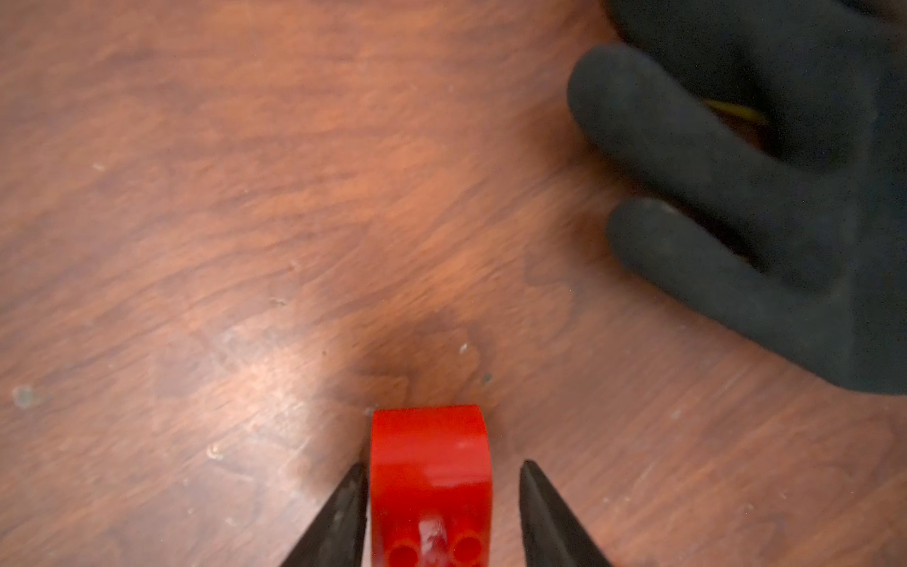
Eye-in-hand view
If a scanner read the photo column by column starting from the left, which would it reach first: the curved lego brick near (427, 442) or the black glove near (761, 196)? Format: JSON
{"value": "the curved lego brick"}

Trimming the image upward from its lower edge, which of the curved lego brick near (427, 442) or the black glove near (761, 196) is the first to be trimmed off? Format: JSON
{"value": "the curved lego brick"}

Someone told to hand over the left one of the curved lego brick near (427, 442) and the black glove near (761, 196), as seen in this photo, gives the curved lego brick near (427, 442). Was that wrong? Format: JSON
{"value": "no"}

